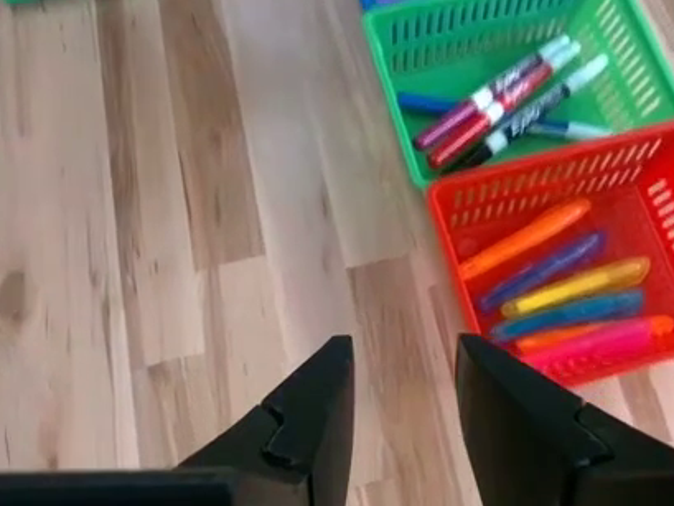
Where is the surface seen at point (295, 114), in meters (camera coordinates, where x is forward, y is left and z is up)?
(0.353, 0.026, 0.090)

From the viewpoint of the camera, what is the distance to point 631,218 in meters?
0.312

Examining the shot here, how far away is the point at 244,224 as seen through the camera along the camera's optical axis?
0.331 meters

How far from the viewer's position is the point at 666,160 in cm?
29.0

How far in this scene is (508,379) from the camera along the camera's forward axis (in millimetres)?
81

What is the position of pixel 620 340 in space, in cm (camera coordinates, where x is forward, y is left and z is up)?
(27.2, -14.8, -4.6)

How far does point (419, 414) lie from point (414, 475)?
0.104ft

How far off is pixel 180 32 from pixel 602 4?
27.4 cm

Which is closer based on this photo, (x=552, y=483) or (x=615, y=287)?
(x=552, y=483)

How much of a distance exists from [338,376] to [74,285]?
0.944 feet

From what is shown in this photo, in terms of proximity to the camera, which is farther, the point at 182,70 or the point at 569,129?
the point at 182,70

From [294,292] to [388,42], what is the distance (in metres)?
0.158

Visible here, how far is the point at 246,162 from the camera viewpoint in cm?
34.5

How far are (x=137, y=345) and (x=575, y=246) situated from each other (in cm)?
25.7

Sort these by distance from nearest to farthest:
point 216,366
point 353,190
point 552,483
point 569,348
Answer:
point 552,483
point 569,348
point 216,366
point 353,190

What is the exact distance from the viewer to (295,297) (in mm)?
315

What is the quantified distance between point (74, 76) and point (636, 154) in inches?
14.08

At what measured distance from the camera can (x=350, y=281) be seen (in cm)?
31.6

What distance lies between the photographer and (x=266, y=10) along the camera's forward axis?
0.380 meters

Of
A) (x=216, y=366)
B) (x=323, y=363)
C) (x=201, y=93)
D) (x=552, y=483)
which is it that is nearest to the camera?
(x=552, y=483)

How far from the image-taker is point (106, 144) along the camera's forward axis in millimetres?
355

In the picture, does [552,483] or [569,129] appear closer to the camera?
[552,483]

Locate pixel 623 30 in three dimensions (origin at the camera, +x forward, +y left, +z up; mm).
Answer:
(303, -165, 128)
